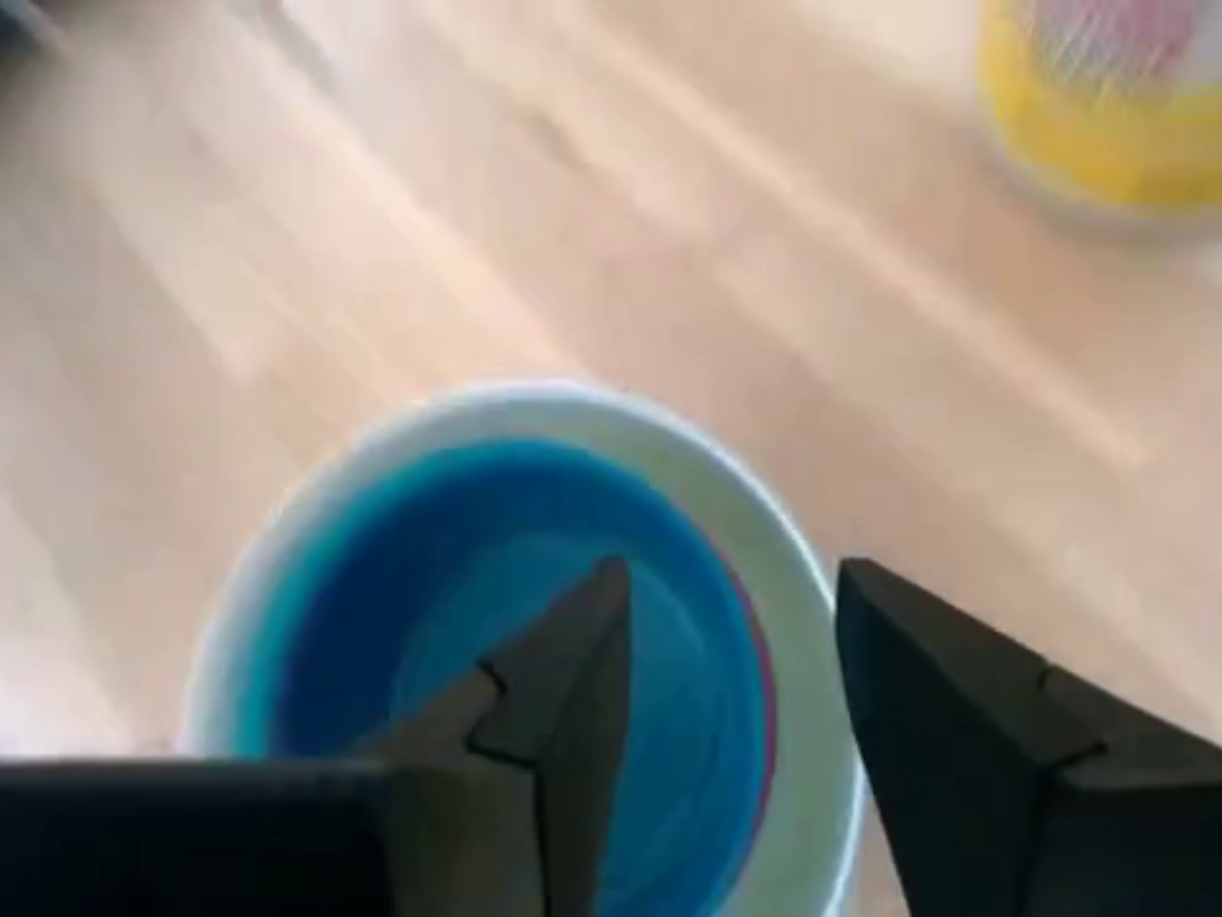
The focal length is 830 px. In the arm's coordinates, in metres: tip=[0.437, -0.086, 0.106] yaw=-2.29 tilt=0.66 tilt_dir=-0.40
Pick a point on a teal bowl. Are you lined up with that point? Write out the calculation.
Teal bowl: pixel (467, 625)
Going straight down, the gripper lands at: (810, 636)
Error right in the image ~ -0.079 m
Error up in the image ~ 0.002 m
Image right, in the arm's axes = (cos(yaw), sin(yaw)) = (cos(-2.29), sin(-2.29)) = (-0.659, -0.752)
Image up, in the arm's axes = (-sin(yaw), cos(yaw)) = (0.752, -0.659)
Move = error right * image right + error up * image up = -0.079 * (-0.659, -0.752) + 0.002 * (0.752, -0.659) = (0.054, 0.058) m
Goal = tip + move = (0.437, -0.086) + (0.054, 0.058) = (0.491, -0.028) m
Distance to move = sqrt(0.054**2 + 0.058**2) = 0.079 m
Lined up (within 0.02 m)? 0.079 >= 0.02, so no
